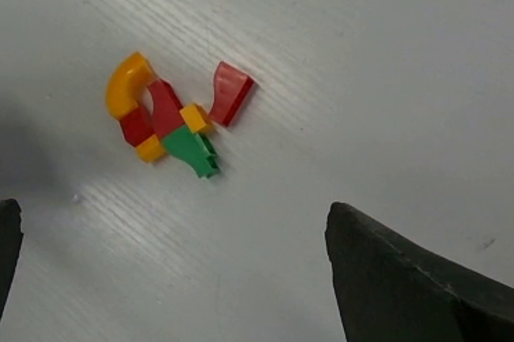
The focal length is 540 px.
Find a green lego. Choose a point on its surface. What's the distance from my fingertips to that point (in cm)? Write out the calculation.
Where the fingertips would meet: pixel (171, 214), depth: about 14.9 cm
Green lego: pixel (189, 146), depth: about 30.9 cm
Ahead = object depth - fingertip depth = 30.9 - 14.9 = 16.0 cm
Right of the fingertips: about 0.5 cm
Down from the fingertips: about -1.8 cm
Distance = sqrt(ahead^2 + right^2 + down^2) = sqrt(16.0^2 + 0.5^2 + (-1.8)^2) = 16.1 cm
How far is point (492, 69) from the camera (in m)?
0.276
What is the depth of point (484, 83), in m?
0.277
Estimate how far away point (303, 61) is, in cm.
30.7
